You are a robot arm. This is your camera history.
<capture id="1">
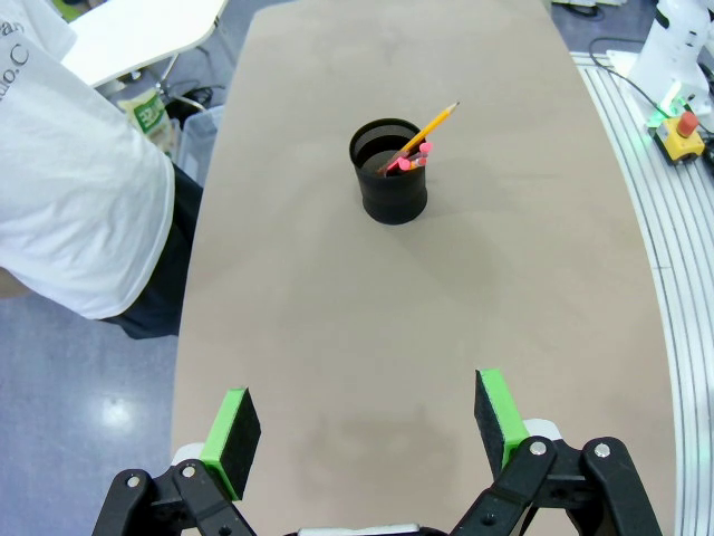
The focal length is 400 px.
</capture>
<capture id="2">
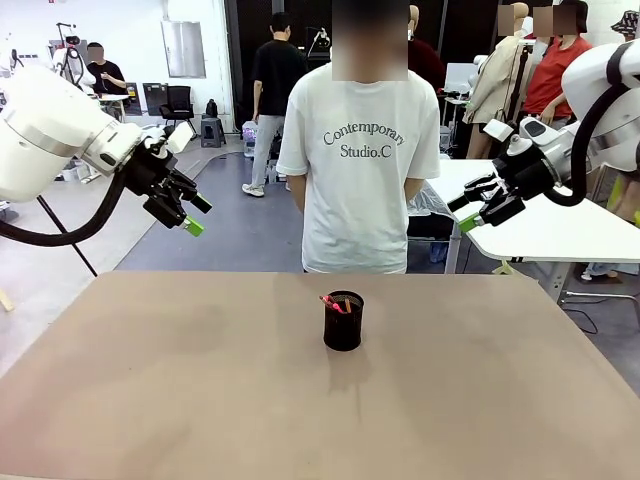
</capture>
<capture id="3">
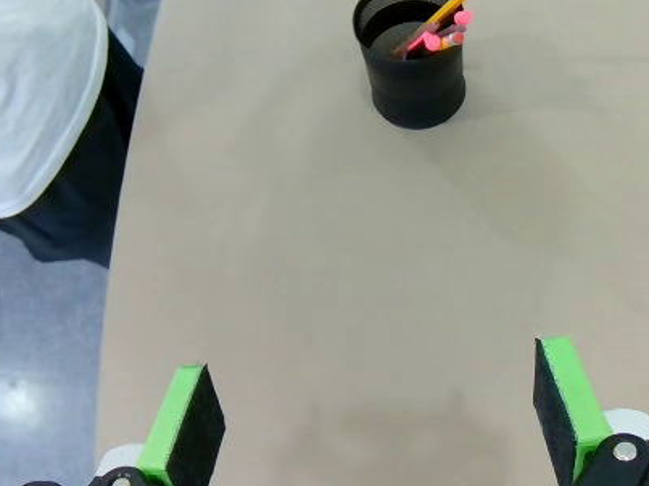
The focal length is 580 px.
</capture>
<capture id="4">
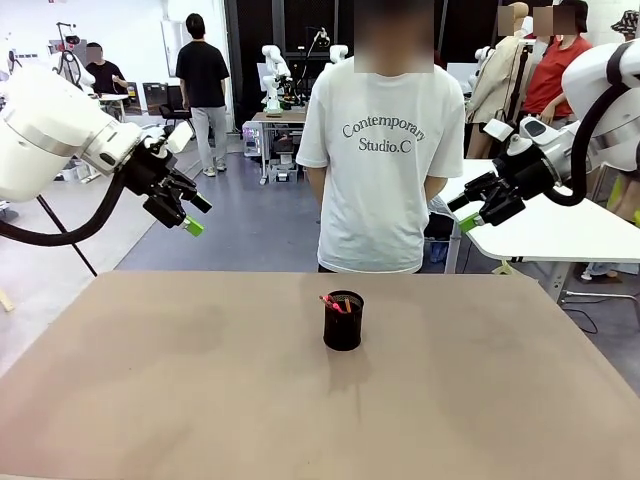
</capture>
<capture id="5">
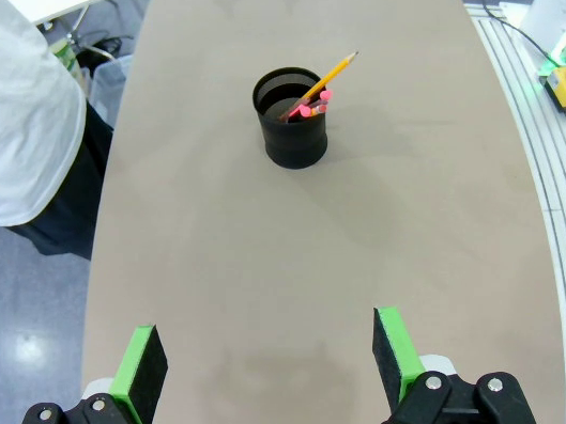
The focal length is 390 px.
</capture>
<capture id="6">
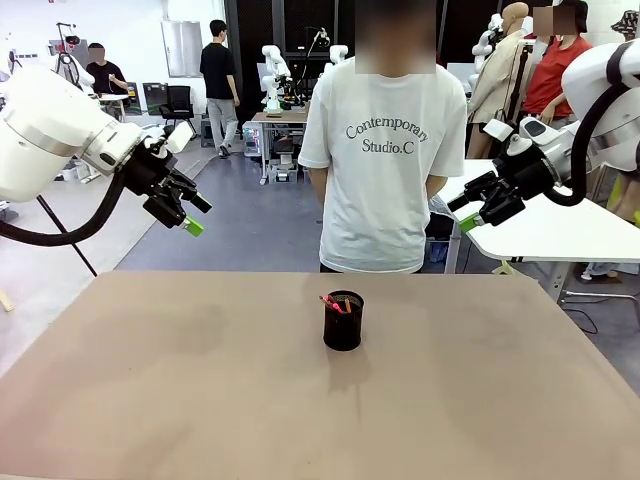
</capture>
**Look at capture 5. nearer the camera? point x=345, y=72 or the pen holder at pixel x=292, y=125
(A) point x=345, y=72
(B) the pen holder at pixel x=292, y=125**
B

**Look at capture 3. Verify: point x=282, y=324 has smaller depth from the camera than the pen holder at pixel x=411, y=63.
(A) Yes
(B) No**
B

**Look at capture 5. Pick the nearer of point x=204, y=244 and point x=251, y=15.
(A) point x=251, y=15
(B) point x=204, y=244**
B

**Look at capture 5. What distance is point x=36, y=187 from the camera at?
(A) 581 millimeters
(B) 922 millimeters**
A

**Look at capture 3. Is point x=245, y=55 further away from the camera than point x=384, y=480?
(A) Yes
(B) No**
A

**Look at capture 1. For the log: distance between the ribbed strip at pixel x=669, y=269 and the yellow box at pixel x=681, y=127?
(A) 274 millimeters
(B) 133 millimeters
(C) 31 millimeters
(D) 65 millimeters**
A

